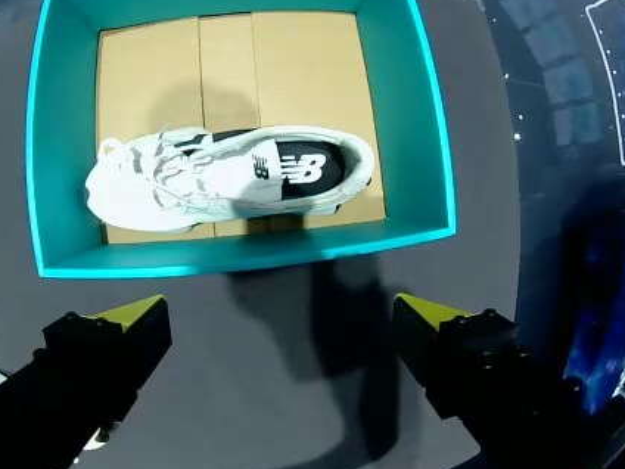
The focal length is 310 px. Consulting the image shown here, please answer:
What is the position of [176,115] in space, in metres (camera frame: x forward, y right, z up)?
(0.321, -0.159, 0.136)

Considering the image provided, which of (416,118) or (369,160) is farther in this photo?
(416,118)

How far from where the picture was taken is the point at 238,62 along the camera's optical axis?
328mm

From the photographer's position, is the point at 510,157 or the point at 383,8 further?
the point at 510,157

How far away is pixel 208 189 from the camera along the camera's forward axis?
25.8cm

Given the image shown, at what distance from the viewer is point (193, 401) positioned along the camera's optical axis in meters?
0.375

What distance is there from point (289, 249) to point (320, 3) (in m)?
0.310

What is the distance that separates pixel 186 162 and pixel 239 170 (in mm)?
49

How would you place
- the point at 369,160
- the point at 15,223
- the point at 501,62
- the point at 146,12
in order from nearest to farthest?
the point at 369,160
the point at 146,12
the point at 15,223
the point at 501,62

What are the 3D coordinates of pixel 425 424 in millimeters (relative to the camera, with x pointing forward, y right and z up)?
(469, 210, -350)

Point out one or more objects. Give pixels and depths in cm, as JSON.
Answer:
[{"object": "white shoe", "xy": [232, 176], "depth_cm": 25.7}, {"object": "teal box", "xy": [238, 101], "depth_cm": 33.5}]

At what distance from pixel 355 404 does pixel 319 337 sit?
5.69 inches

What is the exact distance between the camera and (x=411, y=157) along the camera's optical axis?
0.305 metres

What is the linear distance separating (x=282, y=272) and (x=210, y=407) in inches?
9.08

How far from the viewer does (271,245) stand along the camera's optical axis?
0.277 metres

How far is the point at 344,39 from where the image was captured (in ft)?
1.152

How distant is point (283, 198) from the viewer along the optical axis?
0.316 m

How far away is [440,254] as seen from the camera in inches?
16.68
